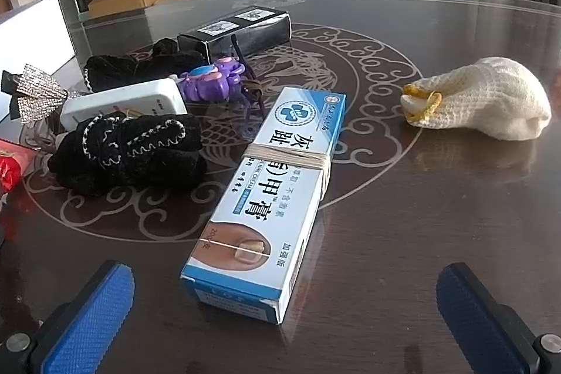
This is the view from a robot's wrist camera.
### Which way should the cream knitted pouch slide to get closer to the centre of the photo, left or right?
left

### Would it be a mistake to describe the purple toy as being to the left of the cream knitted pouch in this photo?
no

